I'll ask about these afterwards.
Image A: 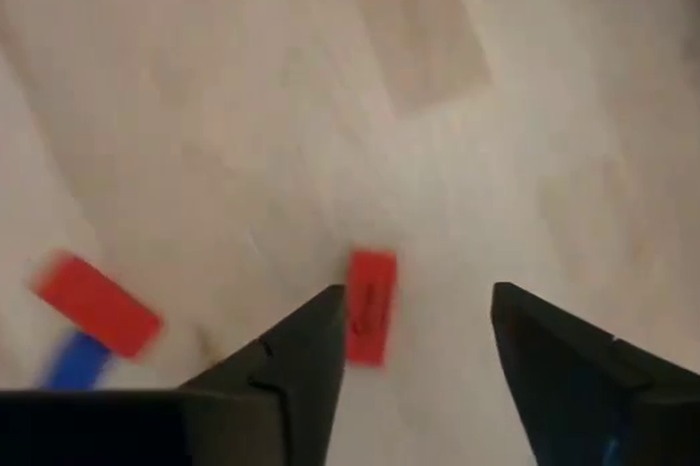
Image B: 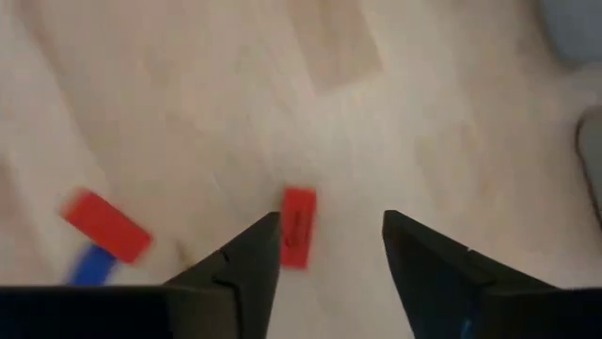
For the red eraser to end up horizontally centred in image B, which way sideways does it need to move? right
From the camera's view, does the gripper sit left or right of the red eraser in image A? right
